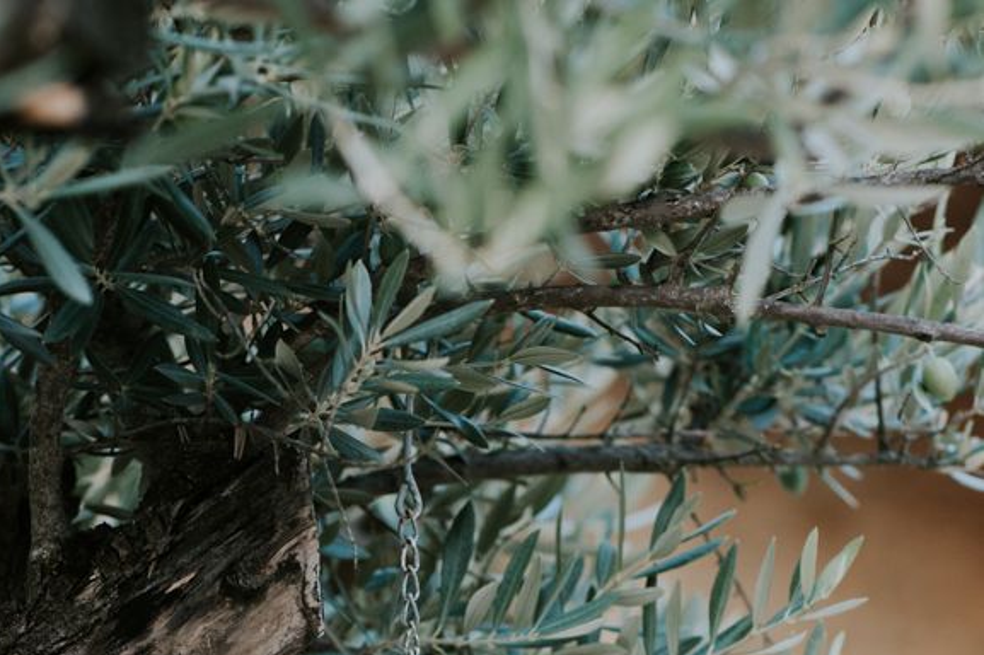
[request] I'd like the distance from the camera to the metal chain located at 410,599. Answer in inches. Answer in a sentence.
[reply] The metal chain located at 410,599 lies at roughly 49 inches from the camera.
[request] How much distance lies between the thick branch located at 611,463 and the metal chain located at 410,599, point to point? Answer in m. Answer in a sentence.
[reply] The straight-line distance between the thick branch located at 611,463 and the metal chain located at 410,599 is 0.25 meters.
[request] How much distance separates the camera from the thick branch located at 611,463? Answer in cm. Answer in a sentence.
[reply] Relative to the camera, the thick branch located at 611,463 sits at a depth of 144 centimeters.
